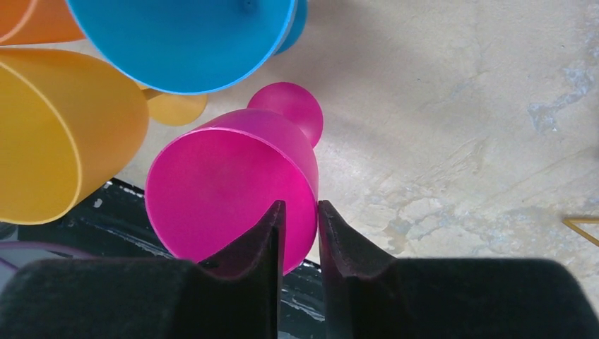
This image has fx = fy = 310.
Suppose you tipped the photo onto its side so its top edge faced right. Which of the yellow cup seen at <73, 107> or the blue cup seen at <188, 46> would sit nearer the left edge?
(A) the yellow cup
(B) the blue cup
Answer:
A
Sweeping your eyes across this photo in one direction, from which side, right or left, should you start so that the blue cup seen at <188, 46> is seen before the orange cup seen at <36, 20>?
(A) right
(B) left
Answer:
A
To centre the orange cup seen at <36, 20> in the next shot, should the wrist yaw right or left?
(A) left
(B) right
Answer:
A
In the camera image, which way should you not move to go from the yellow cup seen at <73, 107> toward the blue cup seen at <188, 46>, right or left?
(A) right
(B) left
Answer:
B
